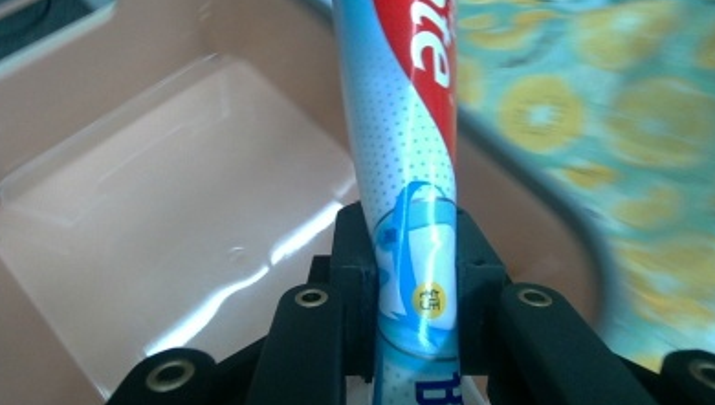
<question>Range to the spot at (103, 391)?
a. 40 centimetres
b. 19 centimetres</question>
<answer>b</answer>
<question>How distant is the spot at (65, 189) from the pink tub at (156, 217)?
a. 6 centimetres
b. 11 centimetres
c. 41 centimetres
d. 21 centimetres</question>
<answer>a</answer>
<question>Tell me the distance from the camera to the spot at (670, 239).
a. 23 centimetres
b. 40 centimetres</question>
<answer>a</answer>
